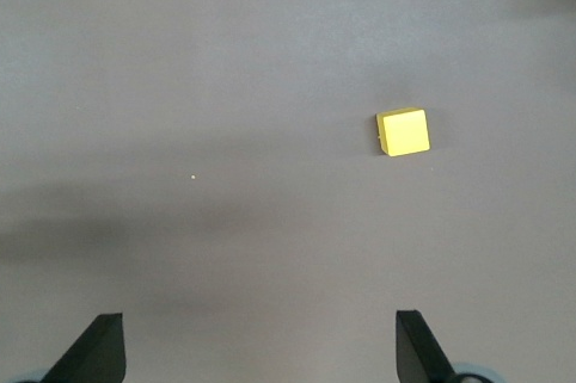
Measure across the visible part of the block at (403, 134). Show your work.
Real size ≈ 5.4 cm
Edges: (399, 109), (406, 153)
Size in the image = √((406 − 399)² + (153 − 109)²) = 45 px
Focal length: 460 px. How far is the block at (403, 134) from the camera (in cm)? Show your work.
Distance = focal length × real size / size in the image = 460 × 5.4 / 45 = 55.2 cm
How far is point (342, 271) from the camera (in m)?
0.629
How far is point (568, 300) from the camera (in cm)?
63.3
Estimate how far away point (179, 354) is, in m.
0.651
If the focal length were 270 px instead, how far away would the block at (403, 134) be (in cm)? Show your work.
Distance = focal length × real size / size in the image = 270 × 5.4 / 45 = 32.4 cm
